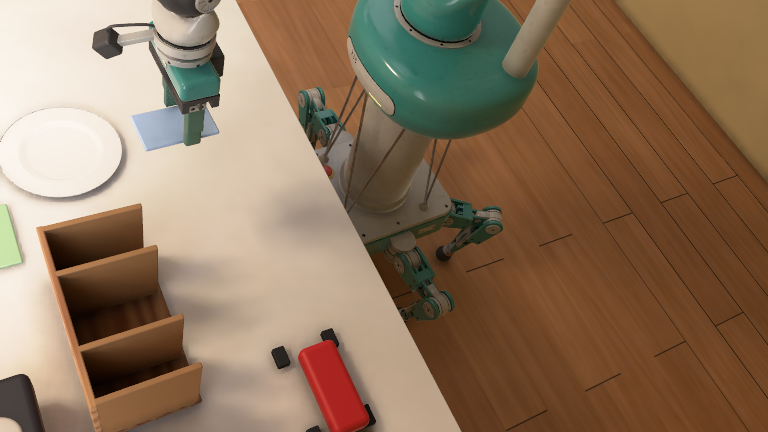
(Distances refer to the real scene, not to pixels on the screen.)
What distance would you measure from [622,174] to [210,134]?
1.856 metres

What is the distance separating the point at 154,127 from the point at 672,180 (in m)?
2.073

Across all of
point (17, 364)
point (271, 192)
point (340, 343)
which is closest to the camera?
point (17, 364)

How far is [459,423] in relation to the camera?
5.813 ft

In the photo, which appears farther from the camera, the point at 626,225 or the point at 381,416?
the point at 626,225

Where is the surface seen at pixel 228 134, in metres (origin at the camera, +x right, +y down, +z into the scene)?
(-0.258, -0.135, 1.150)

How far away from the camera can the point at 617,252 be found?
2229mm

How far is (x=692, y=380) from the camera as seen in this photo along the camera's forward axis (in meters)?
2.034

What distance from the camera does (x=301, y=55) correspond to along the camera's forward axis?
7.672 feet

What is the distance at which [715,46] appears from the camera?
2.659 metres

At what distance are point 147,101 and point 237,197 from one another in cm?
23.3

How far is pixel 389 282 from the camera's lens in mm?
1945

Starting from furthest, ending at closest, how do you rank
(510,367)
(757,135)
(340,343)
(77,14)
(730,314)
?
(757,135)
(730,314)
(510,367)
(77,14)
(340,343)

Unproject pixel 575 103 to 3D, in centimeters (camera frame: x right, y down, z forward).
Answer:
(71.2, -41.9, 257.6)

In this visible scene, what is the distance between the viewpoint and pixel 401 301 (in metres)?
1.922

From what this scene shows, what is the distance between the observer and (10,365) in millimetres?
867

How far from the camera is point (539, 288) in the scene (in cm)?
207.0

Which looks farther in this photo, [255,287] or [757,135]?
[757,135]

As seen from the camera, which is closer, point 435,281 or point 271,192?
point 271,192

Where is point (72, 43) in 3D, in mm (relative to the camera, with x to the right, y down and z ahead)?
(-526, -291, 1168)

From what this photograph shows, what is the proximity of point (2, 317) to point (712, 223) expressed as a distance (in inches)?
88.24

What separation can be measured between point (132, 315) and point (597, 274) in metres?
1.585

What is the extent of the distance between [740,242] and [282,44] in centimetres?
171.9
